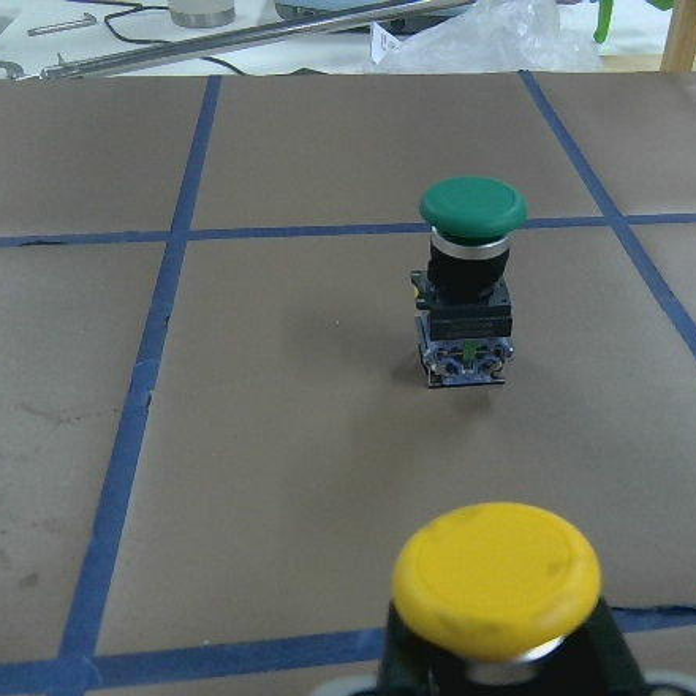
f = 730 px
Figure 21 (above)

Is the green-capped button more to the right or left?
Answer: Right
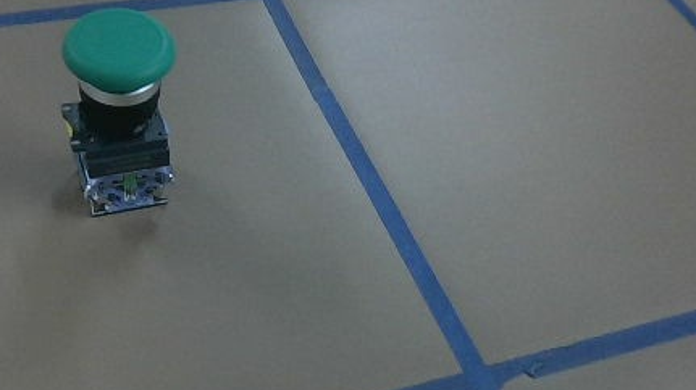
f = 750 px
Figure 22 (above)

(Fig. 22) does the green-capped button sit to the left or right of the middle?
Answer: Left
